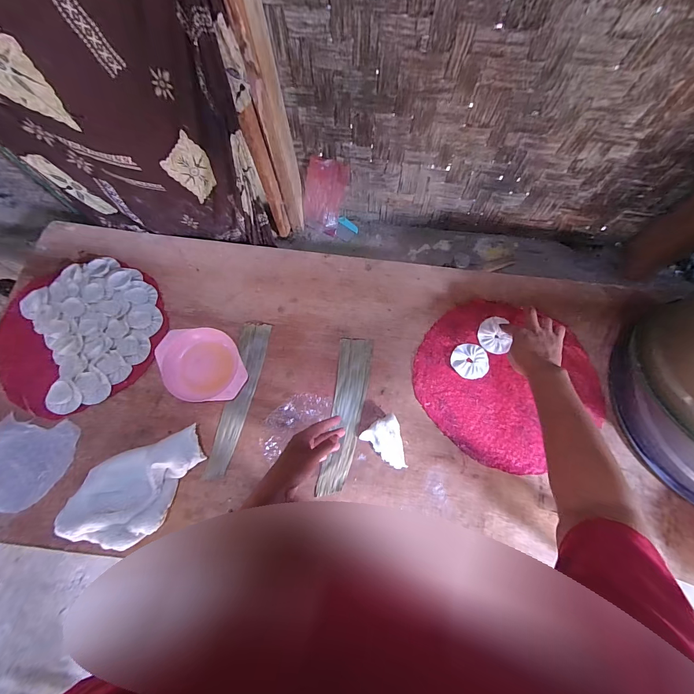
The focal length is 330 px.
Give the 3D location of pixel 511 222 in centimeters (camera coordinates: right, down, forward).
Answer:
(40.7, -30.8, 80.9)

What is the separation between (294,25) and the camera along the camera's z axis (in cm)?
49.0

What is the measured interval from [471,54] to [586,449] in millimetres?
582

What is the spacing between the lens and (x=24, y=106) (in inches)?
19.79

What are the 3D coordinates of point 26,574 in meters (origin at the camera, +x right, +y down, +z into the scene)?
(-1.291, 0.918, 1.320)

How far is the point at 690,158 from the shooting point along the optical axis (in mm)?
587

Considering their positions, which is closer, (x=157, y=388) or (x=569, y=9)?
(x=569, y=9)

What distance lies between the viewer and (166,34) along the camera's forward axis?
0.403 meters

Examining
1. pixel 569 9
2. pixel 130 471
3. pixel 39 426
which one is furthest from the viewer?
pixel 39 426

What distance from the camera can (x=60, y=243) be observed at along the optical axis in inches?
30.46

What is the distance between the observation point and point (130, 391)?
65.2 centimetres

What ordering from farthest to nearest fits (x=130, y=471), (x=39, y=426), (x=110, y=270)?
1. (x=110, y=270)
2. (x=39, y=426)
3. (x=130, y=471)

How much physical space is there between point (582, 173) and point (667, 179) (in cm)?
15.1

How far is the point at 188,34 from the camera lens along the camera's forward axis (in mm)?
397

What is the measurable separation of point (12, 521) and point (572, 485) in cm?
88.4

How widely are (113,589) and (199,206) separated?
1.770 metres

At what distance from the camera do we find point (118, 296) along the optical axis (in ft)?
2.311

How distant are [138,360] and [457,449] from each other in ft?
2.153

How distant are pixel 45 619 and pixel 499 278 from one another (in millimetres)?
2121

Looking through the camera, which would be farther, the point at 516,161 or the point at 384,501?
the point at 516,161

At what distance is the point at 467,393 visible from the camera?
644 mm

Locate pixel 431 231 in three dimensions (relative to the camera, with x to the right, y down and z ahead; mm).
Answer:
(221, -303, 859)

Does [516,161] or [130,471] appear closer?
[130,471]
